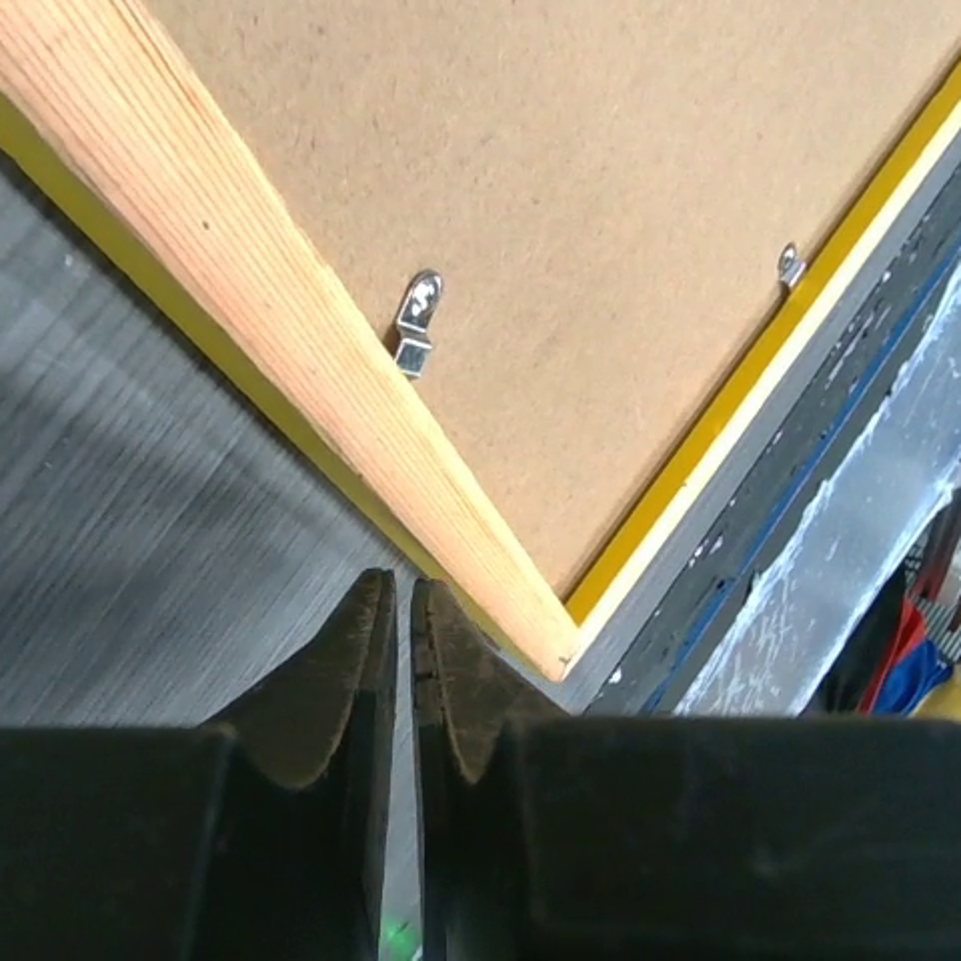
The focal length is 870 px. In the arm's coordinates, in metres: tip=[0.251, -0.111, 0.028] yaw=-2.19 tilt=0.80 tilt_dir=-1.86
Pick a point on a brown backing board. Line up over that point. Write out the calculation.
Brown backing board: pixel (581, 151)
Going straight down, the gripper lands at: (329, 539)
Error right in the image ≈ 0.056 m
Error up in the image ≈ 0.059 m
Image right, in the arm's axes = (cos(yaw), sin(yaw)) = (cos(-2.19), sin(-2.19)) = (-0.580, -0.814)
Image up, in the arm's axes = (-sin(yaw), cos(yaw)) = (0.814, -0.580)
Move = error right × image right + error up × image up = 0.056 × (-0.580, -0.814) + 0.059 × (0.814, -0.580) = (0.016, -0.080) m
Goal = tip + move = (0.251, -0.111) + (0.016, -0.080) = (0.267, -0.191) m
Distance to move = √(0.016² + (-0.080)²) = 0.082 m
Lined up before the move (within 0.02 m)? 0.082 ≥ 0.02, so no
